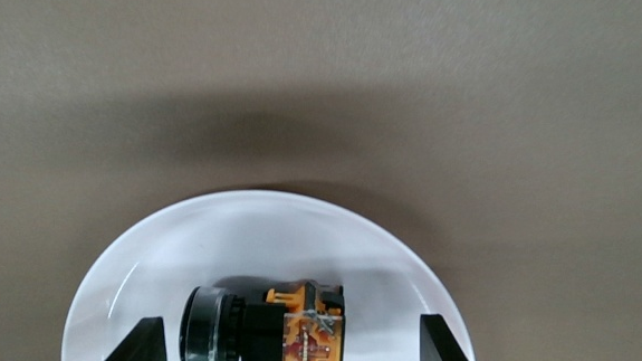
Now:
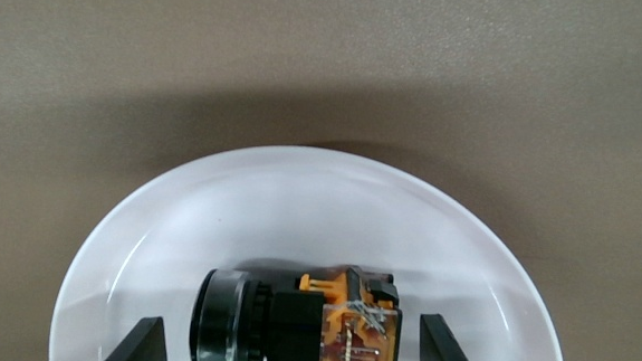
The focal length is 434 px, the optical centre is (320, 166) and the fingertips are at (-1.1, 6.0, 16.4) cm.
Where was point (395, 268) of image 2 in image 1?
[345, 281]
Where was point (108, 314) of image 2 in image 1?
[109, 326]
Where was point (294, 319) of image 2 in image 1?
[262, 326]
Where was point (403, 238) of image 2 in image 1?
[350, 257]
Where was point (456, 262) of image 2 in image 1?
[390, 275]
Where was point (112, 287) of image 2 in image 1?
[112, 304]
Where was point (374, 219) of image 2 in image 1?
[326, 243]
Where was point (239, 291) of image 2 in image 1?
[218, 304]
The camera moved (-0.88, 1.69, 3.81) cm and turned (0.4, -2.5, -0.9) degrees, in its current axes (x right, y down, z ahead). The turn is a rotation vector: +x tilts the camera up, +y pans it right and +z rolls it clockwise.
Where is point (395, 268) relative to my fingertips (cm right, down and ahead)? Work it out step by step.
Same point in image 1: (345, 281)
Lens distortion: small
Corrected for the turn = (345, 281) rotated by (-0.4, 2.5, 0.9) degrees = (362, 285)
Shift in x = 362 - 395 = -33 px
Pixels from centre = 362 - 320 = 42 px
Depth = (focal length * move right - pixels from centre * move ahead) / shift = (434 * (-0.88) - 42 * 3.81) / (-33) = (-381.92 - 160.02) / (-33) = -541.94 / (-33) = 16.4 cm
Right of the camera = (x - centre x) * depth / focal length = (395 - 320) * 16.4 / 434 = 2.8 cm
Down from the camera = (y - centre y) * depth / focal length = (268 - 166) * 16.4 / 434 = 3.9 cm
From the fingertips = (right, down, depth) - fingertips = (2.8, 3.9, 16.4) - (-1.1, 6.0, 16.4) = (3.9, -2.1, 0.0) cm
Between the fingers? no
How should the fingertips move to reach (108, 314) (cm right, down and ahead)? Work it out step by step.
Same point in image 1: (109, 326)
Lens distortion: small
Corrected for the turn = (109, 326) rotated by (-0.4, 2.5, 0.9) degrees = (129, 323)
Shift in x = 129 - 108 = 21 px
Pixels from centre = 129 - 320 = -191 px
Depth = (focal length * move right - pixels from centre * move ahead) / shift = (434 * (-0.88) - (-191) * 3.81) / 21 = (-381.92 - (-727.71)) / 21 = 345.79 / 21 = 16.5 cm
Right of the camera: about -8.2 cm
Down from the camera: about 5.7 cm
From the fingertips = (right, down, depth) - fingertips = (-8.2, 5.7, 16.5) - (-1.1, 6.0, 16.4) = (-7.1, -0.3, 0.1) cm
Between the fingers? no
